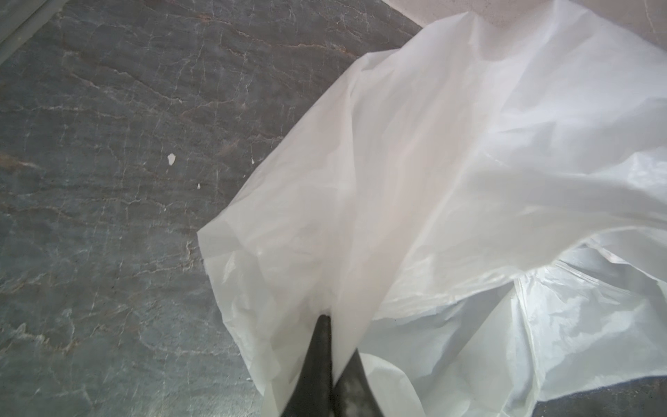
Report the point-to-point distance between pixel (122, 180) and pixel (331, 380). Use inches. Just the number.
9.4

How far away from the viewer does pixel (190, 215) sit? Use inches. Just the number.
8.3

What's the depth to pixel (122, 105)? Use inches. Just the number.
8.5

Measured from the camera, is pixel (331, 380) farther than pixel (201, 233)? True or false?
false

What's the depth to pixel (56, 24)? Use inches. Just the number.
8.5

